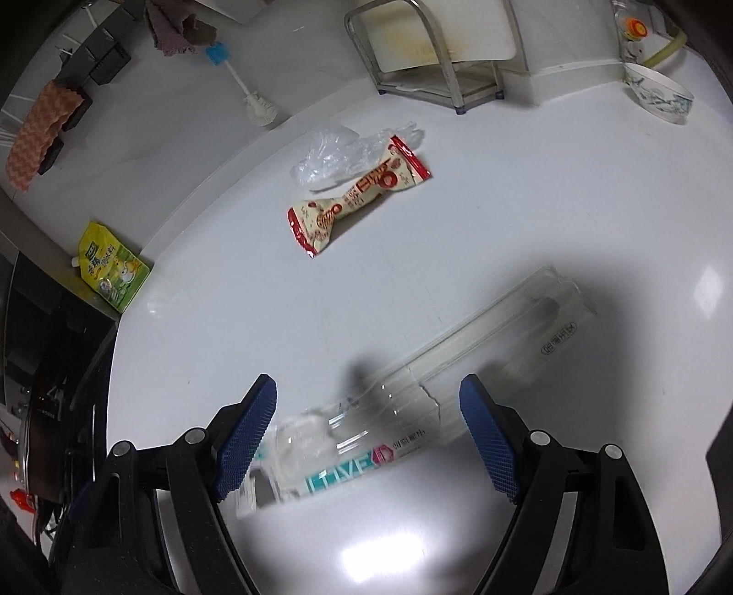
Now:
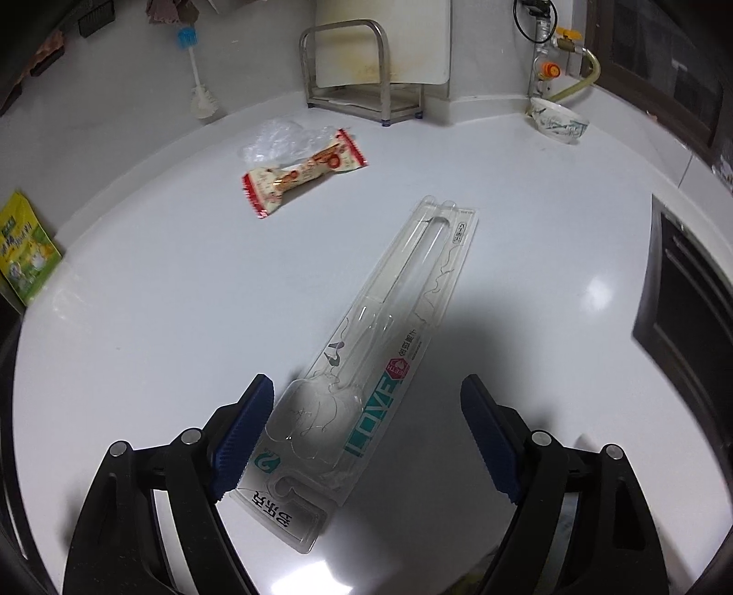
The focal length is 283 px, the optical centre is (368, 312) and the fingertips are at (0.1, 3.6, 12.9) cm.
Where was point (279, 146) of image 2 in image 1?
[329, 163]
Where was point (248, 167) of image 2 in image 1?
[300, 191]
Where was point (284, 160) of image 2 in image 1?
[341, 176]
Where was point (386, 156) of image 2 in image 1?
[456, 160]
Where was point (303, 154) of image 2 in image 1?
[360, 167]
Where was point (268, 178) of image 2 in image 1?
[310, 215]
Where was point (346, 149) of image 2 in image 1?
[401, 163]
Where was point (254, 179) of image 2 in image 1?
[297, 215]
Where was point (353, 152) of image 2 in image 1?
[412, 164]
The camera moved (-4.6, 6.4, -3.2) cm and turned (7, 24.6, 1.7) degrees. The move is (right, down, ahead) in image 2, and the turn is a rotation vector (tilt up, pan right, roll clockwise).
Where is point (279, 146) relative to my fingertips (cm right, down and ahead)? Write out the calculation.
Match in image 1: (329, 163)
Lens distortion: too large to triangulate
Depth ≈ 24.9 cm
Right of the camera ≈ -9.3 cm
Down from the camera ≈ -17.4 cm
Offset = (right, down, depth) − fingertips = (-9.3, -17.4, 24.9) − (0.1, 3.6, 12.9) = (-9.4, -21.0, 12.0) cm
If I closed now, would that point be between the fingertips? no
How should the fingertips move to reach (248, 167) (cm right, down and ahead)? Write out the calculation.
Match in image 1: (300, 191)
Lens distortion: too large to triangulate
Depth ≈ 25.9 cm
Right of the camera ≈ -13.0 cm
Down from the camera ≈ -15.8 cm
Offset = (right, down, depth) − fingertips = (-13.0, -15.8, 25.9) − (0.1, 3.6, 12.9) = (-13.1, -19.4, 13.0) cm
If I closed now, would that point be between the fingertips? no
